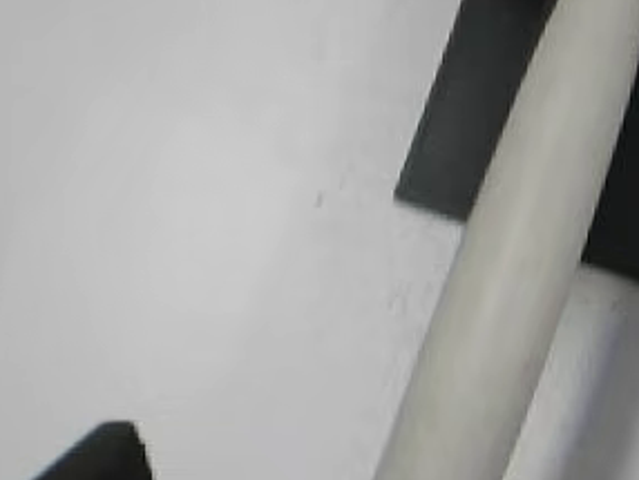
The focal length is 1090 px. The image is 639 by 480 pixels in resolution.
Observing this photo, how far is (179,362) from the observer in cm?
31.5

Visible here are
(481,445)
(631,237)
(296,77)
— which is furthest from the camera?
(296,77)

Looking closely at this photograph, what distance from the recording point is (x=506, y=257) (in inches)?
6.27

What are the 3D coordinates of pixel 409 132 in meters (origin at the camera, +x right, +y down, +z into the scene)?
(0.026, -0.031, 0.314)

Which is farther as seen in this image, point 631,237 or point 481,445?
point 631,237

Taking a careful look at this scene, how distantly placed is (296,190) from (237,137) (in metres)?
0.023

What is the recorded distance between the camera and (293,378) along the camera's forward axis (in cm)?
31.0

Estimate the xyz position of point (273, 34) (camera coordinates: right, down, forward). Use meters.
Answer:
(-0.013, -0.059, 0.323)

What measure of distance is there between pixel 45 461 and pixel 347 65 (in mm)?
140

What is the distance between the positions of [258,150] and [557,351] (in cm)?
10.3

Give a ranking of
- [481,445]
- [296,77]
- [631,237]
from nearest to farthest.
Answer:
1. [481,445]
2. [631,237]
3. [296,77]

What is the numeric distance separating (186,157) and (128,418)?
0.249ft

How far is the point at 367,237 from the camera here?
12.29 inches

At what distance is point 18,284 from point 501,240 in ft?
0.653

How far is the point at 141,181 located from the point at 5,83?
0.049m

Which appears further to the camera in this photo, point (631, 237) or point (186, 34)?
point (186, 34)

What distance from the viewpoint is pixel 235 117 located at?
0.322 meters

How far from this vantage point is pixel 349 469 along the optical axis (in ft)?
1.000

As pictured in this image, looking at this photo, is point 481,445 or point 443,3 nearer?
point 481,445

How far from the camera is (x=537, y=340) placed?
16.0cm

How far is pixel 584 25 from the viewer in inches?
6.63

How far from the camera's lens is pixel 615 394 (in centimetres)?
29.6

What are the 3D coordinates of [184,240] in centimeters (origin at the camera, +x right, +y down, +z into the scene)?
(-3.8, 0.0, 32.0)
